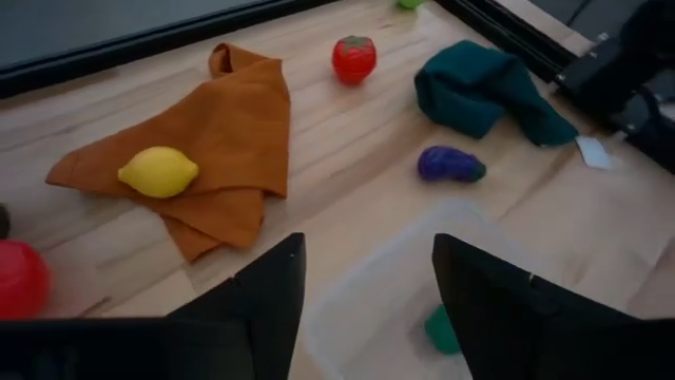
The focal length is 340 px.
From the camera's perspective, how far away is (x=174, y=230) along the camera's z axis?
289 millimetres

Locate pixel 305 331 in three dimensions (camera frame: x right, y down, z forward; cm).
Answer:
(-2.7, 10.8, 26.7)

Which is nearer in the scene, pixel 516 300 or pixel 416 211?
pixel 516 300

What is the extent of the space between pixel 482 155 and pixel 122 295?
38.4cm

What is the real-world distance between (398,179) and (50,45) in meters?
0.406

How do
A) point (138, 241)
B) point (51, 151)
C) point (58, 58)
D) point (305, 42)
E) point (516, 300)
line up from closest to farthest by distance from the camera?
point (516, 300) < point (138, 241) < point (51, 151) < point (58, 58) < point (305, 42)

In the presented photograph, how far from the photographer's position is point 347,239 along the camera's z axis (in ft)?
1.034

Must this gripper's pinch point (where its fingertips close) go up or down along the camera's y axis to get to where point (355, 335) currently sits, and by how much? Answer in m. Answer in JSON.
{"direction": "down", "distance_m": 0.094}

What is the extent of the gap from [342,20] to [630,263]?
0.470m

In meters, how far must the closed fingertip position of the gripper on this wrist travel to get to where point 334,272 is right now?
0.194

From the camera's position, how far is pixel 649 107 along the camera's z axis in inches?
17.68

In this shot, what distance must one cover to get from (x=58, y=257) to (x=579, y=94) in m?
0.617

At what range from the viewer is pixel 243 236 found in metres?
0.283

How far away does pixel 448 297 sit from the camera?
3.73 inches

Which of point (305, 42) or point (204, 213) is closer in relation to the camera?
point (204, 213)

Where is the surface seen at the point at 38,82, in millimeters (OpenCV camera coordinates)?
(-305, -112, 343)

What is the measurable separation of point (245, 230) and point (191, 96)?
0.451 ft

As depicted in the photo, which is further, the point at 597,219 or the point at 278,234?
the point at 597,219

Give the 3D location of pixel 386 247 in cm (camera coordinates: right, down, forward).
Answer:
(4.4, 5.0, 31.8)

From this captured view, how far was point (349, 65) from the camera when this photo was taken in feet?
1.305

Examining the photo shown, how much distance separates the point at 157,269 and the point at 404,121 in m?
0.301

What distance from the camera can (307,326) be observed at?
0.884 feet

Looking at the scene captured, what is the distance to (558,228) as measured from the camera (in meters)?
0.364

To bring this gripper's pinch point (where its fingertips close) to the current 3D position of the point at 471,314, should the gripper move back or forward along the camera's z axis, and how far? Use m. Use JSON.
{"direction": "back", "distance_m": 0.027}

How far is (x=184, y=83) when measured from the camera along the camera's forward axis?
1.258 ft

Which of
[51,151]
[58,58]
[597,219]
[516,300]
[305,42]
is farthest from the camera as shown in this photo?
[305,42]

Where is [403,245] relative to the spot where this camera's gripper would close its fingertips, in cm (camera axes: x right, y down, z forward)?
(5.0, 3.0, 21.2)
